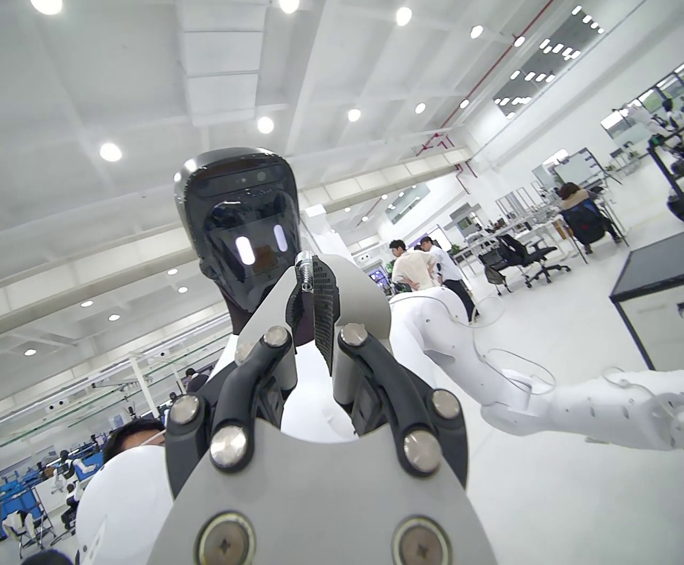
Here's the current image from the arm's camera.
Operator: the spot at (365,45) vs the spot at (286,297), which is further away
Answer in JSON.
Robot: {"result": "spot at (365,45)"}
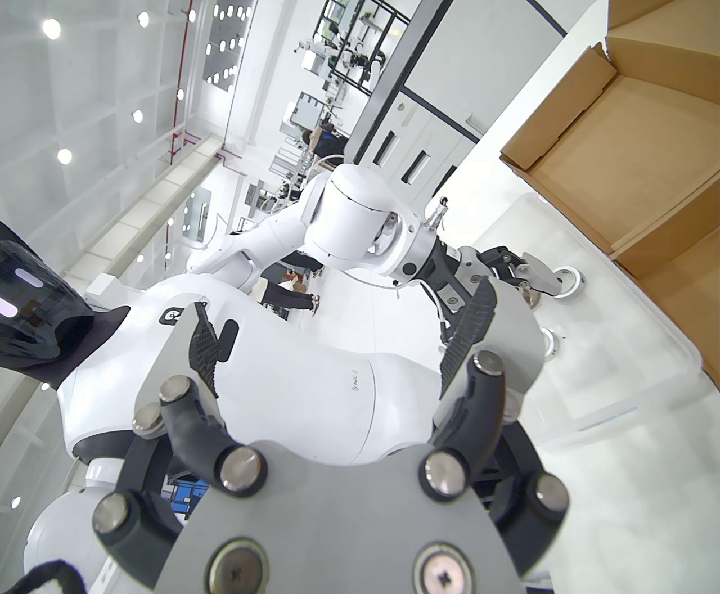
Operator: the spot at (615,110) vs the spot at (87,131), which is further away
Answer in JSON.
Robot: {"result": "spot at (87,131)"}
